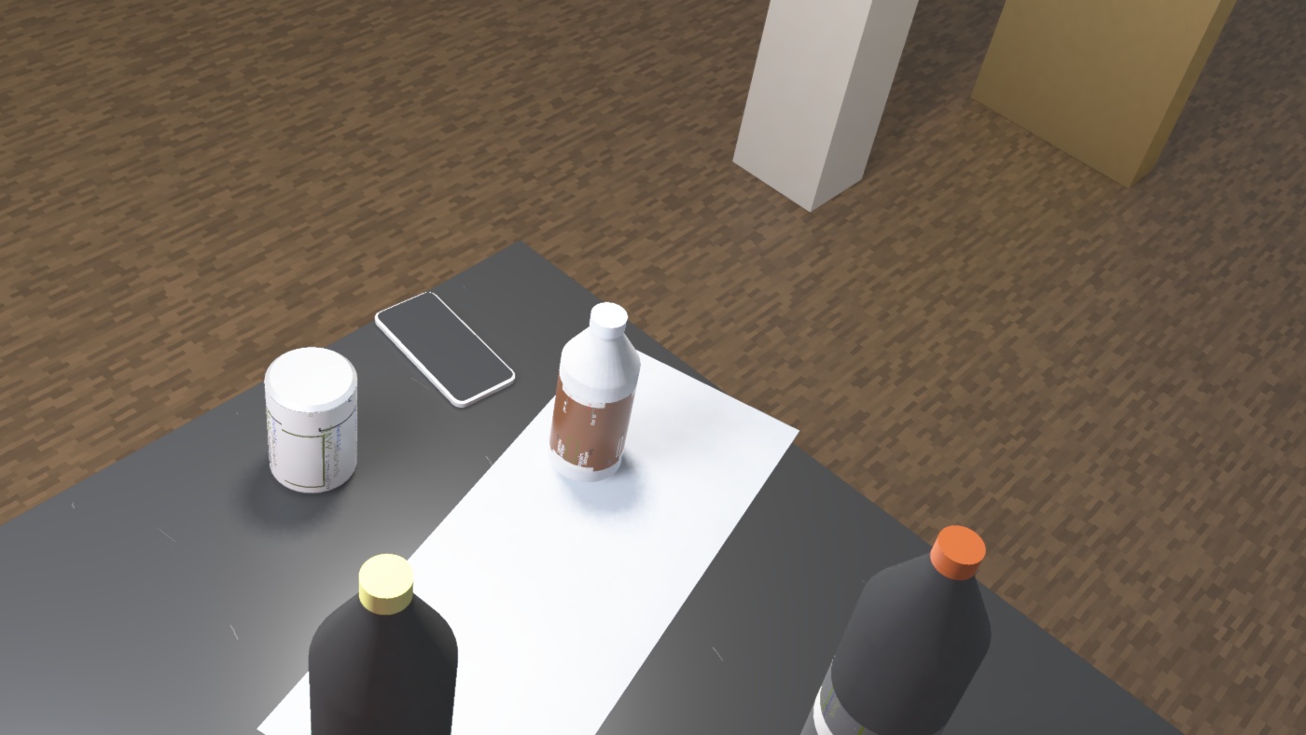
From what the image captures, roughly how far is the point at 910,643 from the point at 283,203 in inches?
69.96

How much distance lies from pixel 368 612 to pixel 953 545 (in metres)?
0.35

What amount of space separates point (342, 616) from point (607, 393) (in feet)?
1.36

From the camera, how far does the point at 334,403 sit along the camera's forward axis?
1138 mm

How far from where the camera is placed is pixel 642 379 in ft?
4.47

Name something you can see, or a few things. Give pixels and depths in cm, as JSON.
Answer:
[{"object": "phone", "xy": [445, 349], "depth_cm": 134.1}, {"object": "can", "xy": [312, 419], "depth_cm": 113.6}]

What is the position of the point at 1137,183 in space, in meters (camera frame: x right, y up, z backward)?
(0.980, 0.373, -2.848)

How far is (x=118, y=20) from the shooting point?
8.903 ft

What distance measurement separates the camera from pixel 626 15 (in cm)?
300.6

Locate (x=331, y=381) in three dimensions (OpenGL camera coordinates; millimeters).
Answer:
(-263, -11, -1152)

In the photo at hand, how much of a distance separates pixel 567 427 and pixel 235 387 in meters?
1.03

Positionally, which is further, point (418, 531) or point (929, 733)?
point (418, 531)

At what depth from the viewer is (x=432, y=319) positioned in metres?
1.37

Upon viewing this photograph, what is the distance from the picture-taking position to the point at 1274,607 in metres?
2.10

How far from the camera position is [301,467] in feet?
3.86

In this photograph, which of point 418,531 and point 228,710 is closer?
point 228,710

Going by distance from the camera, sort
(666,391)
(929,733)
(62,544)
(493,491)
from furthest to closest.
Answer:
(666,391)
(493,491)
(62,544)
(929,733)

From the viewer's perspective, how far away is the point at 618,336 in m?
1.17
